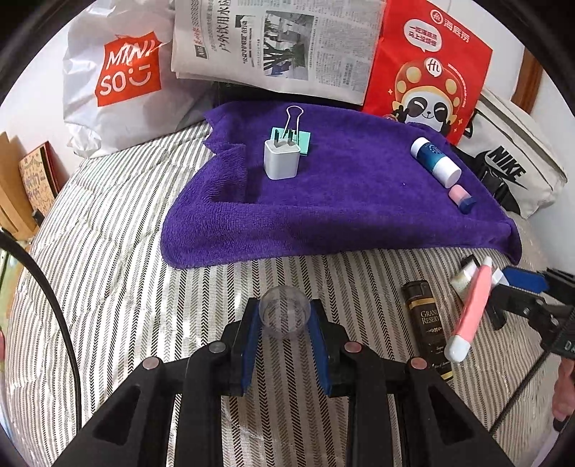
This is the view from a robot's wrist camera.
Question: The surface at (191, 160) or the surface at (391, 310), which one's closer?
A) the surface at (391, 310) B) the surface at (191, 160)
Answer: A

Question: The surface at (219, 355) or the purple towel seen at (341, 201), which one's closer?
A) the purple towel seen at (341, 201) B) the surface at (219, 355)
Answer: B

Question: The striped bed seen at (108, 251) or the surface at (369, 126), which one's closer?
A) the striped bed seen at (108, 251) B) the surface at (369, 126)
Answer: A

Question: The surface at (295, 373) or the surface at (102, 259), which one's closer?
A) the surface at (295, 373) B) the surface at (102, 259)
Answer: A

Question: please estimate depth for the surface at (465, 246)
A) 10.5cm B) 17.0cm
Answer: B

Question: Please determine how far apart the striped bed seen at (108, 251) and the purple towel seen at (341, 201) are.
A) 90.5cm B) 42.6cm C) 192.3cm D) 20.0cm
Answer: D

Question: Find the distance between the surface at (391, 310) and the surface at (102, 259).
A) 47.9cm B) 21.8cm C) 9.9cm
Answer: B

